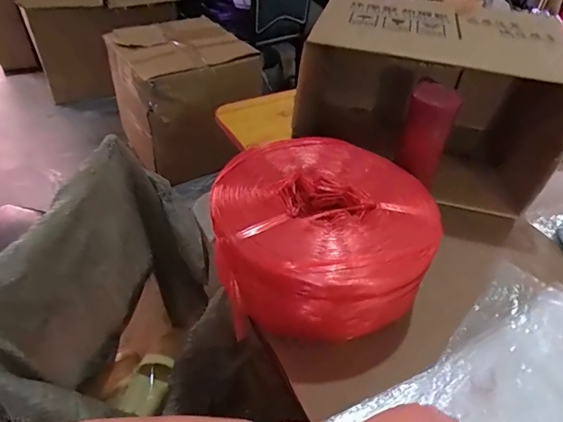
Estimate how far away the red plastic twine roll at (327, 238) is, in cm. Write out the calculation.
Endpoints: (212, 229), (442, 229)
Actual size ≈ 31.6 cm
Size in pixels = 442 − 212 = 230 px
Focal length ≈ 430 px
Distance from the camera = focal length × actual size ÷ size in pixels = 430 × 31.6 ÷ 230 = 59.1 cm
